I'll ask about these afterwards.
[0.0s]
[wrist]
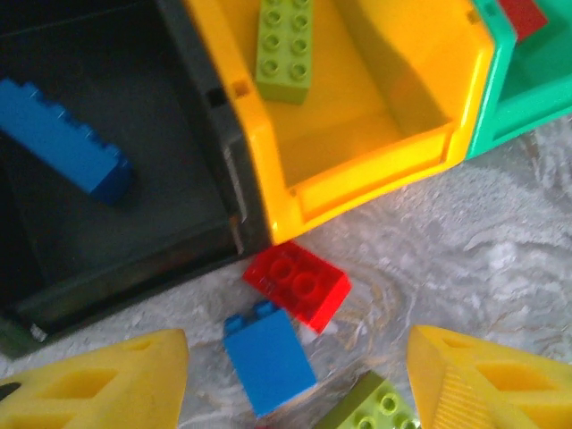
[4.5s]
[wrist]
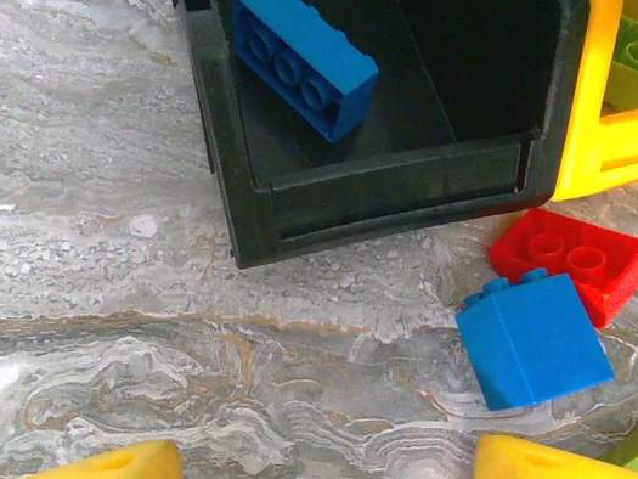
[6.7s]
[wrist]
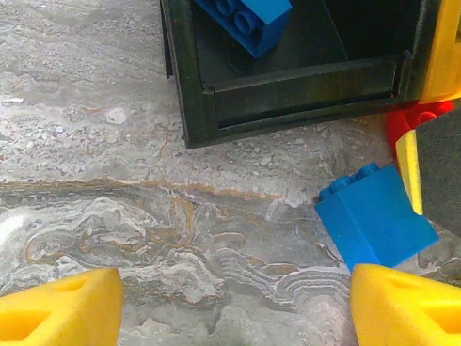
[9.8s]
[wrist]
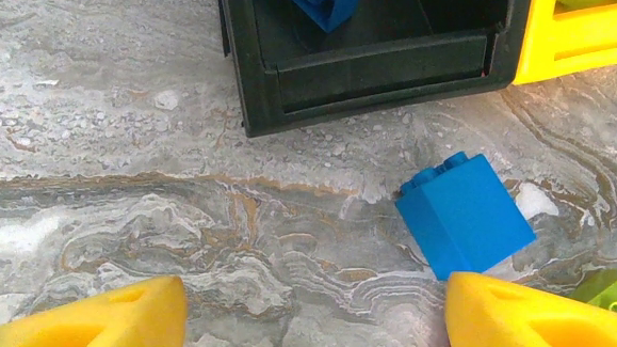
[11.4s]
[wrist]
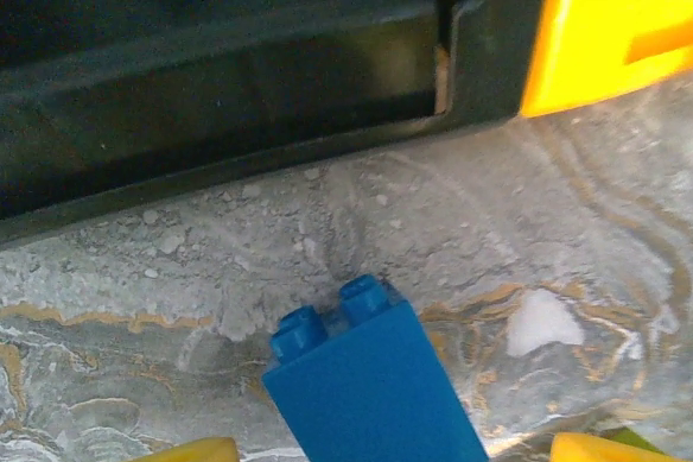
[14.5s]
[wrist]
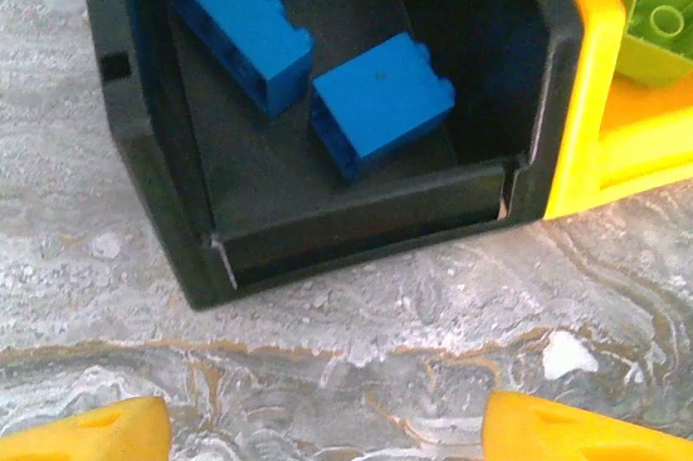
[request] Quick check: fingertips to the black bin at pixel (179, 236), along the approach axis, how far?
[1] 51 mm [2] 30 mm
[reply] [1]
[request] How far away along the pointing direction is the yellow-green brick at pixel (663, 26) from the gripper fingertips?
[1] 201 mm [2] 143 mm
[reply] [2]
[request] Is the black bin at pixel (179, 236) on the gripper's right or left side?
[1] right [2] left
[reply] [2]
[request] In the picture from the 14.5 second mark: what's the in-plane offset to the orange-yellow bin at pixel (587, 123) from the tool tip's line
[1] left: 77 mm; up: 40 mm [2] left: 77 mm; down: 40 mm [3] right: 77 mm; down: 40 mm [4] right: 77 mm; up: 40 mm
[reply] [4]
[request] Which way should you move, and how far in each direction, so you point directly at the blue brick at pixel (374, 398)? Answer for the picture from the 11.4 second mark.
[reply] Left: 4 mm; up: 13 mm
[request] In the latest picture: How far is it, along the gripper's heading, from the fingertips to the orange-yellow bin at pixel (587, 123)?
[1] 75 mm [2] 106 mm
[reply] [1]
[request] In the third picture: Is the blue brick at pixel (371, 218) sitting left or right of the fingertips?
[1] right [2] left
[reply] [1]
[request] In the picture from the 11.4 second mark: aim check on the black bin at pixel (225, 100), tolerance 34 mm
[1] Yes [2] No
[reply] [2]
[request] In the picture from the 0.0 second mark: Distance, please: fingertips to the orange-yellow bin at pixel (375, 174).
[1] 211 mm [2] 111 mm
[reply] [2]
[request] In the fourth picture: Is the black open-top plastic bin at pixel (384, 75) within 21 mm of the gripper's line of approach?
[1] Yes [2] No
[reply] [2]
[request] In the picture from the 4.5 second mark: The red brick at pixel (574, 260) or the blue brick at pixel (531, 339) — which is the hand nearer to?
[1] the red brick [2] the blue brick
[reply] [2]
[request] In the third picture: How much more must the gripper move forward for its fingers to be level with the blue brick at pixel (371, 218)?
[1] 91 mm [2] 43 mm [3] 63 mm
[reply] [3]
